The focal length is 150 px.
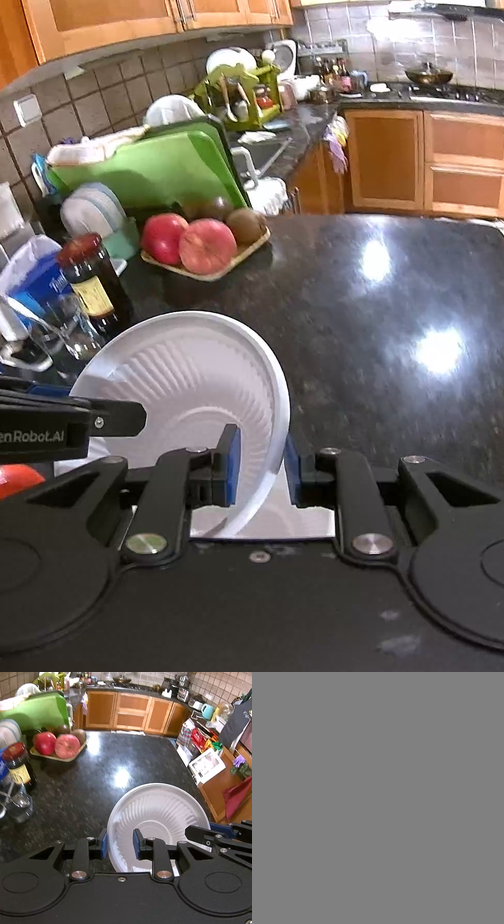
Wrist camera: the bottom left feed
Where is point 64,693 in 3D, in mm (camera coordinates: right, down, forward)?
(-824, -1418, 1440)

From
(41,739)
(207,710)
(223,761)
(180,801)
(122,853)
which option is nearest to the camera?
(122,853)

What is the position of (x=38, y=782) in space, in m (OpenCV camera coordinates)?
(-0.253, -0.046, 0.364)

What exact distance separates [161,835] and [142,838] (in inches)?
3.30

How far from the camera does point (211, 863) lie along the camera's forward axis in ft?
0.206

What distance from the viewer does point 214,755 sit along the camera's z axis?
1374mm

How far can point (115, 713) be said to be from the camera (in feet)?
7.352

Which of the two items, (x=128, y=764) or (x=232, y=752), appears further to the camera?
(x=232, y=752)

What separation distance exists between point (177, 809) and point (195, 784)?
0.349 meters

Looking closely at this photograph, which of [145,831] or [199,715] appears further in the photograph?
[199,715]

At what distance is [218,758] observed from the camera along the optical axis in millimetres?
1328

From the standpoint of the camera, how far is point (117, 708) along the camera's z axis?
217.7 cm

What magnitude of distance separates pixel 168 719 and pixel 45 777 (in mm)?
2740

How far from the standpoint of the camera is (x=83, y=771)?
1.366 ft

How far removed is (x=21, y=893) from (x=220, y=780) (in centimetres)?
184.7

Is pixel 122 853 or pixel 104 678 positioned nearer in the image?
pixel 122 853

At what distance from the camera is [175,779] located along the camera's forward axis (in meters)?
0.468

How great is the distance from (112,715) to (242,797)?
2.349 metres

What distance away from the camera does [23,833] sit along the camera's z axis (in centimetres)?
27.2

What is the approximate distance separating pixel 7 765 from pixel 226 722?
1949 mm

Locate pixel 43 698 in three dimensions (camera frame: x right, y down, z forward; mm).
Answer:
(-291, -358, 362)

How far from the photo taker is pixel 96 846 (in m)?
0.105

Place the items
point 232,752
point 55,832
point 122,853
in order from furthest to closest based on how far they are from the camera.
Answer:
point 232,752, point 55,832, point 122,853
